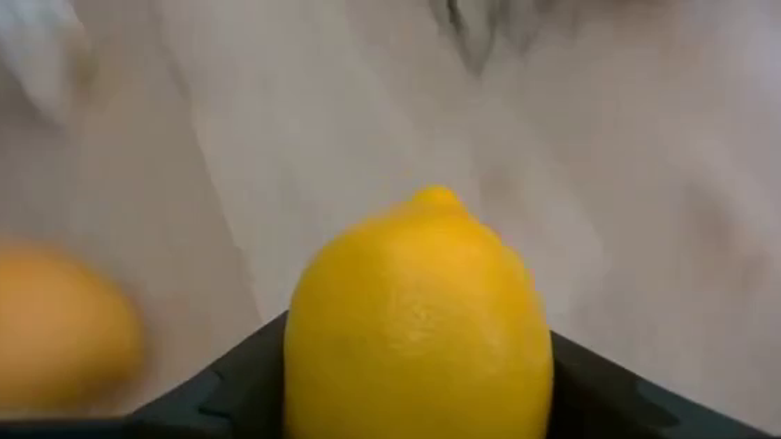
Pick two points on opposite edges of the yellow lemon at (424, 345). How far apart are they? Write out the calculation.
Real size: about 4.6 cm
Edge pixels: (284, 345), (551, 345)
Size in pixels = 551 - 284 = 267 px
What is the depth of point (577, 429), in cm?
7.6
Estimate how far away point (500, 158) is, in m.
0.199
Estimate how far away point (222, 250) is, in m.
0.199
